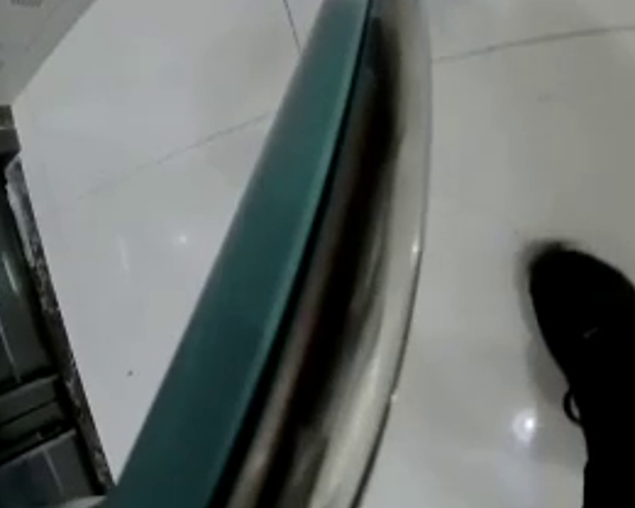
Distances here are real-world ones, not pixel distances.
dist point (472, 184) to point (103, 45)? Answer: 0.640 m
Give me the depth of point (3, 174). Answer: 0.874 m
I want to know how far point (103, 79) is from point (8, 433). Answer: 1.100 m
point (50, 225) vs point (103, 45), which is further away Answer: Point (50, 225)
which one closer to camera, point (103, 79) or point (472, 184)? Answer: Point (472, 184)
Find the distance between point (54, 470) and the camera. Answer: 0.865 m
